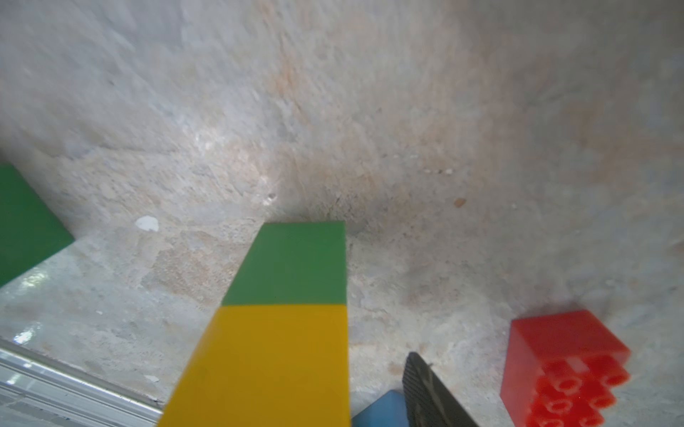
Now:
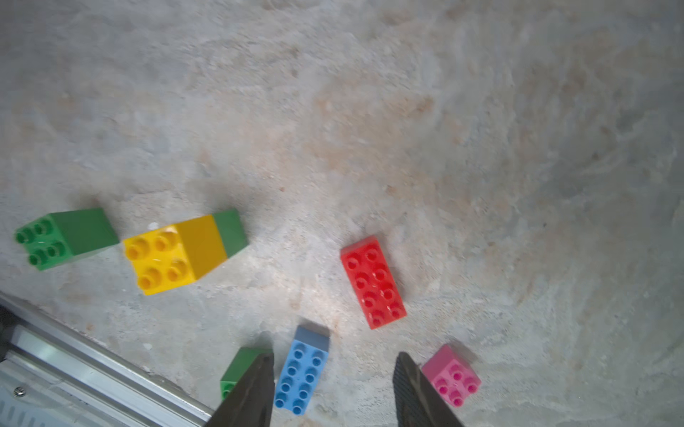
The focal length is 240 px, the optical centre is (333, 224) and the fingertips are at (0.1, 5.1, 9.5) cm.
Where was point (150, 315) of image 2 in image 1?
[153, 348]
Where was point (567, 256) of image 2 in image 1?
out of view
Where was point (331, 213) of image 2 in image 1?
[535, 265]
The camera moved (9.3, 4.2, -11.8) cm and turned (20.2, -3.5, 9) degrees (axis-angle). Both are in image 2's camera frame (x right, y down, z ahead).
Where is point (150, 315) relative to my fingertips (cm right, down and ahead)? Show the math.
In image 1: (153, 348)
Lens distortion: small
Corrected for the turn = (153, 348) rotated by (-20.2, 3.5, -9) degrees = (155, 513)
Shift in y = 513 − 315 = 198 px
Pixels from centre = 513 − 224 = 289 px
Depth = (focal length × move down − pixels from centre × move ahead) ÷ shift = (240 × 4.2 − 289 × (-11.8)) ÷ 198 = (1008 − (-3410.2)) ÷ 198 = 4418.2 ÷ 198 = 22.3 cm
Right of the camera ≈ -17.0 cm
Down from the camera ≈ 7.9 cm
From the fingertips = (right, down, depth) − fingertips = (-17.0, 7.9, 22.3) − (0.1, 5.1, 9.5) = (-17.1, 2.8, 12.8) cm
Between the fingers? no
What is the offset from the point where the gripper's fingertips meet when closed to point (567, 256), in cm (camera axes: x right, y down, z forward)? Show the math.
In image 1: out of view, so can't triangulate
Depth ≈ 19.9 cm
Right of the camera ≈ 19.5 cm
Down from the camera ≈ 2.4 cm
From the fingertips = (right, down, depth) − fingertips = (19.5, 2.4, 19.9) − (0.1, 5.1, 9.5) = (19.4, -2.7, 10.4) cm
Between the fingers? no
